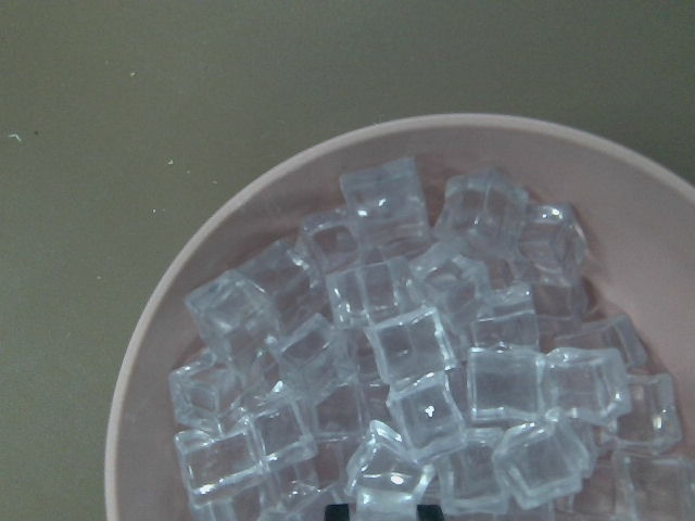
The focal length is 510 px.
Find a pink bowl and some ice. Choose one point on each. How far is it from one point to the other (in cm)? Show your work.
Pink bowl: at (635, 208), depth: about 15.2 cm
Ice: at (411, 344), depth: about 17.2 cm
Gap in the image plane: about 7.9 cm
Depth gap = 17.2 - 15.2 = 2.0 cm
Total distance = sqrt(gap in the image plane^2 + depth gap^2) = sqrt(7.9^2 + 2.0^2) = 8.1 cm
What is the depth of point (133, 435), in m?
0.15
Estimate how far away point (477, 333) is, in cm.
17.1
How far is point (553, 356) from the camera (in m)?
0.17
